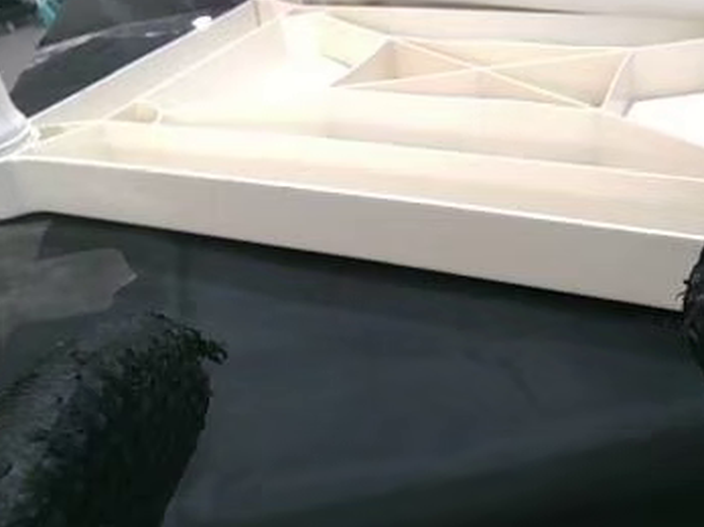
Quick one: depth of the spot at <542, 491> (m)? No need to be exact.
0.26 m
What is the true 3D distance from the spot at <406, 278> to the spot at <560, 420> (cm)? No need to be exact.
10 cm
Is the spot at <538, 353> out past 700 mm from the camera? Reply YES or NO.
NO
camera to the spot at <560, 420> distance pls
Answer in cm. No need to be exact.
28 cm
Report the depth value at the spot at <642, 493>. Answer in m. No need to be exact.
0.26 m
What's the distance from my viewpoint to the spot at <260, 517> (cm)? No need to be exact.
26 cm
